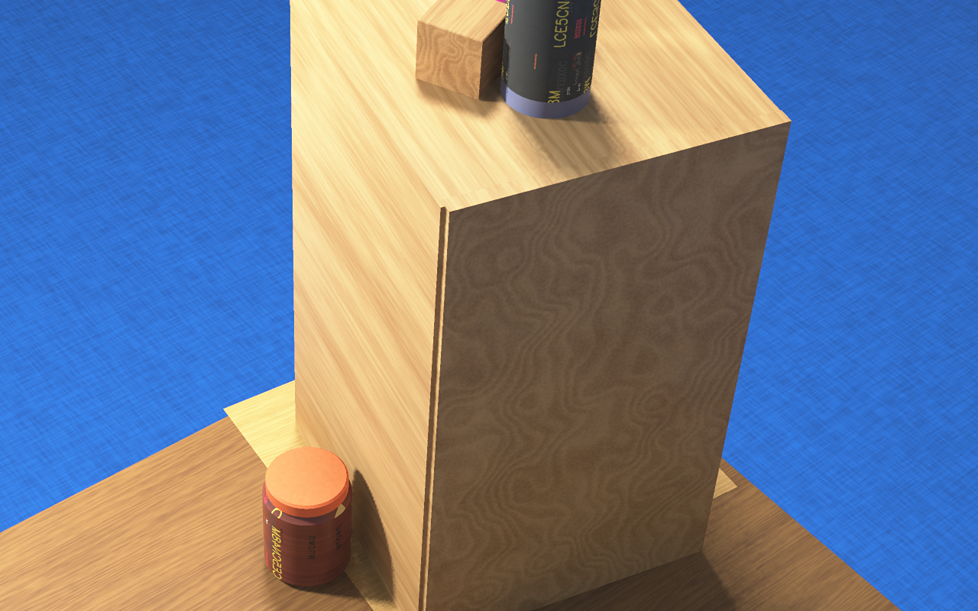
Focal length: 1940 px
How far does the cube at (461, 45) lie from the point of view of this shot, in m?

I'd say 1.41 m.

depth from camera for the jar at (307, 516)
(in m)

That's 1.65 m.

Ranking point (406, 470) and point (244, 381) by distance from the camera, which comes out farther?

Point (244, 381) sits farther back.

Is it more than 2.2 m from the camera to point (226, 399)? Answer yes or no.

Yes

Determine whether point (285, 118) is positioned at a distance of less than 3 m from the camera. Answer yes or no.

No

